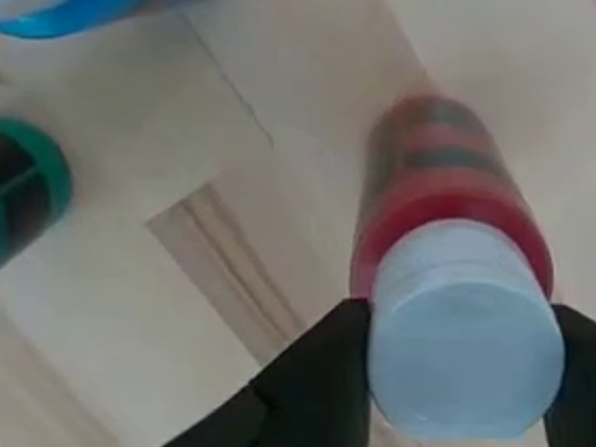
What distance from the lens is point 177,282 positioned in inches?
8.02

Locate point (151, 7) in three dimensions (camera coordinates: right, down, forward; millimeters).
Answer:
(-25, -38, 126)

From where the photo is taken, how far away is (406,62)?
172 millimetres

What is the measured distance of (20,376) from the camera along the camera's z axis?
0.22 m

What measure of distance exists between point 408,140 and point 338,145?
1.61 inches

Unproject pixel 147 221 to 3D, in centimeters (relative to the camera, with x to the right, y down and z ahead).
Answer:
(-4.1, -0.1, 19.8)

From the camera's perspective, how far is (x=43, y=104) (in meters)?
0.19

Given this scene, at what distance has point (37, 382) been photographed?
0.22 metres

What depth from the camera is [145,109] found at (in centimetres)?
18.6

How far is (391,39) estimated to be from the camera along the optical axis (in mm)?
170

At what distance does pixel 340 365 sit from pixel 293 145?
0.362 ft

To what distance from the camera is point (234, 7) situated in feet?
0.57

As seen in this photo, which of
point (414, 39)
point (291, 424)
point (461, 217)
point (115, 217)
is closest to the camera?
point (291, 424)

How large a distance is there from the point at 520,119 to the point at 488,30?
0.02m

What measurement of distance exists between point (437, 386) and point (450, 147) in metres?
0.06

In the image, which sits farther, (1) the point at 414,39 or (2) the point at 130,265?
(2) the point at 130,265

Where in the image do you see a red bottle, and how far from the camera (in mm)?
[444,200], 109 mm

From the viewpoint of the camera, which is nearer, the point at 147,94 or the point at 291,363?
the point at 291,363
